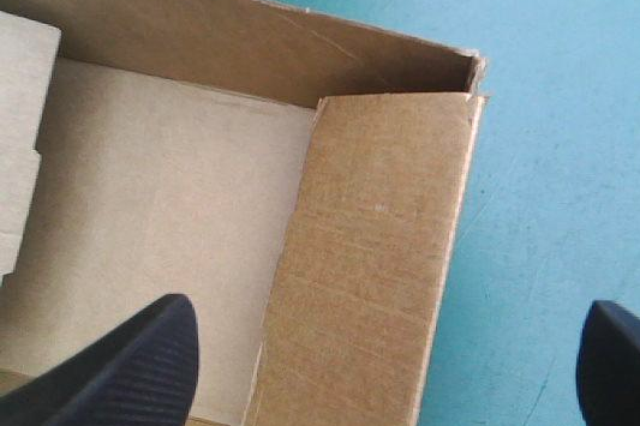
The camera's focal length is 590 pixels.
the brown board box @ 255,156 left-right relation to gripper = Left.
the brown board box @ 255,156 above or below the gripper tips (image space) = Above.
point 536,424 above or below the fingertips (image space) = Below.
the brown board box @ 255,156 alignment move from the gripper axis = Left by 7.4 centimeters; down by 3.1 centimeters.
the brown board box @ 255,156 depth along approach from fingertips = 21.4 centimeters.
